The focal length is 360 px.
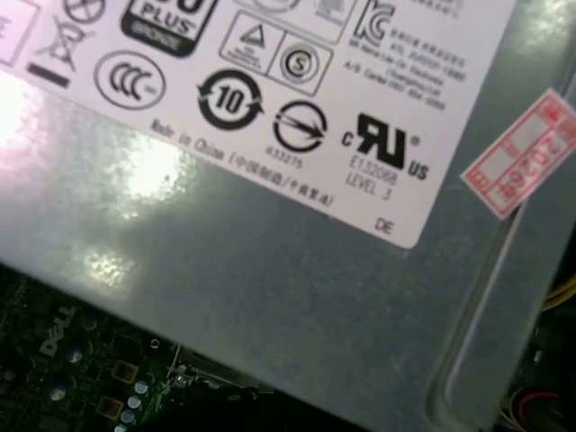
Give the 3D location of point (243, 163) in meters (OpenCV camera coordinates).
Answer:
(-0.005, -0.006, 0.039)

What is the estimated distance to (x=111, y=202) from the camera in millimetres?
38

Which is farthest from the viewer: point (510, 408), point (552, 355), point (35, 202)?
point (552, 355)

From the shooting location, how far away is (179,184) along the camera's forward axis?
39 millimetres

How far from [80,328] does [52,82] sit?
0.173 meters

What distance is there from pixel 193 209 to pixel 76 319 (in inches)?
6.89

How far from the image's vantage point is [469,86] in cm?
4.0

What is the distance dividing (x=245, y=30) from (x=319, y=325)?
3.3cm

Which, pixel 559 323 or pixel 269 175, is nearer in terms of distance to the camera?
pixel 269 175

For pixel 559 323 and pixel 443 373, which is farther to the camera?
pixel 559 323

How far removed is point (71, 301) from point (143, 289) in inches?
6.70

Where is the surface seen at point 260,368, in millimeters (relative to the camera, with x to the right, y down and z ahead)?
(-3, 16, 38)

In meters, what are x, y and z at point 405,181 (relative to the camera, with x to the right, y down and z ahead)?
(0.013, -0.004, 0.039)

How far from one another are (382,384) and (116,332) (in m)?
0.172

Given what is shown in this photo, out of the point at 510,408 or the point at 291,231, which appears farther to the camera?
the point at 510,408

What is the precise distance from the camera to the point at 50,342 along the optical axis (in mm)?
175

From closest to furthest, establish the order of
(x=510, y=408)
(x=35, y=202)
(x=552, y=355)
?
(x=35, y=202), (x=510, y=408), (x=552, y=355)

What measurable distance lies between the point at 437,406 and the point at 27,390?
0.208m

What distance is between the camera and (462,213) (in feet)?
0.129

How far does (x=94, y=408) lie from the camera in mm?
174

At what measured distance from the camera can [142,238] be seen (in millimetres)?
38

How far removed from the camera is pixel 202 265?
38 mm

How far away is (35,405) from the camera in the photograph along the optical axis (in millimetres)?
173
